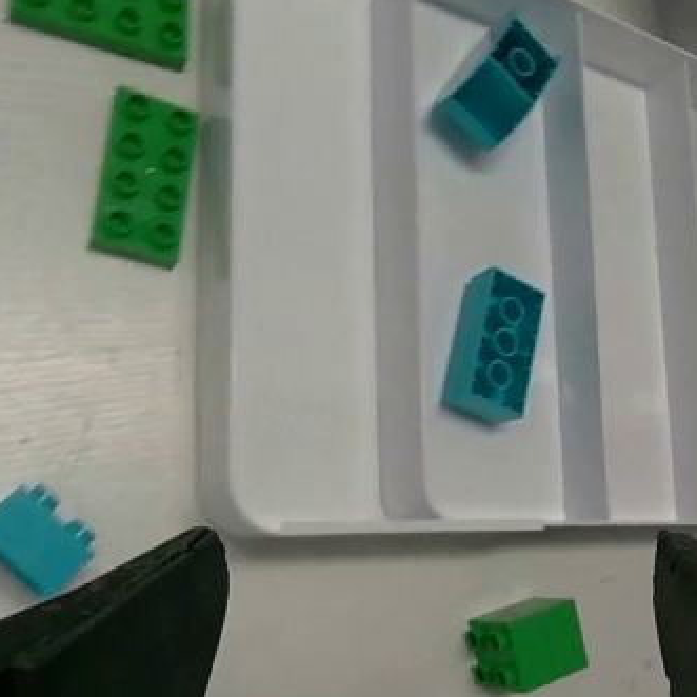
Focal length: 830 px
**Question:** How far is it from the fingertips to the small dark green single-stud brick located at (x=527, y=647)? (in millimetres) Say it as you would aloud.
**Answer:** Two hundred nineteen millimetres.

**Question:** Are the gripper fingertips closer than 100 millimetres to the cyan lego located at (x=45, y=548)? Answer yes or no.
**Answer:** No.

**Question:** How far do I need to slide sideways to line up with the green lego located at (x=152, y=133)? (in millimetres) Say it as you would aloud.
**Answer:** One hundred seventeen millimetres left.

